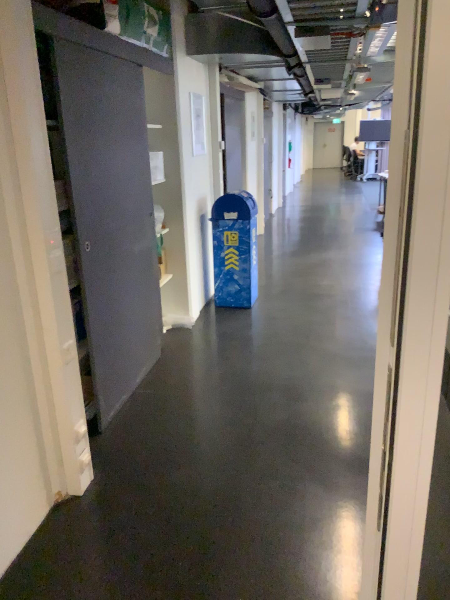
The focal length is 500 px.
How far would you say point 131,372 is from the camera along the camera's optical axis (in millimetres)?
3197

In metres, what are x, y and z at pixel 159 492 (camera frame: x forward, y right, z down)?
(2.31, -0.30, 0.92)

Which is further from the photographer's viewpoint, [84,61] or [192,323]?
[192,323]

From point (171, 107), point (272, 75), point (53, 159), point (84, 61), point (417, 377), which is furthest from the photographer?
point (272, 75)

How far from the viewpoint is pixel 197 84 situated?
174 inches

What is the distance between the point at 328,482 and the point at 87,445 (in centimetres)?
114

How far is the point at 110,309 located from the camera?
2865 millimetres

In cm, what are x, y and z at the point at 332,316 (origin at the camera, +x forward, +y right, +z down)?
(446, 97, 20)

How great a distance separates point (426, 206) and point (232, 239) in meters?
3.95

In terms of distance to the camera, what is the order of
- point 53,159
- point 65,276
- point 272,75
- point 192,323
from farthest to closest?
point 272,75
point 192,323
point 65,276
point 53,159

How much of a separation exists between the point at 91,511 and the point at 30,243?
1.19 m

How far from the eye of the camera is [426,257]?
0.70m

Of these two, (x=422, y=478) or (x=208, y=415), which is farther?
(x=208, y=415)

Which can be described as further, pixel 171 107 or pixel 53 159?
pixel 171 107

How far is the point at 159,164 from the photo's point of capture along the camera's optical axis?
155 inches

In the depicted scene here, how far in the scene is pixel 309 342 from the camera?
3.94 meters

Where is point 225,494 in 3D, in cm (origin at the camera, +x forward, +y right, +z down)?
(229, 0, 92)

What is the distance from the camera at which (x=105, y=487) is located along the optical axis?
7.70 ft

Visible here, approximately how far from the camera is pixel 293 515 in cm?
215

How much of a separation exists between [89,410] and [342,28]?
8.08 feet

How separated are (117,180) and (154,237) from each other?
0.91m

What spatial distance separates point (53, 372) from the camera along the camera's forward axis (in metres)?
2.12

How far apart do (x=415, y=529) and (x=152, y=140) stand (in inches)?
137
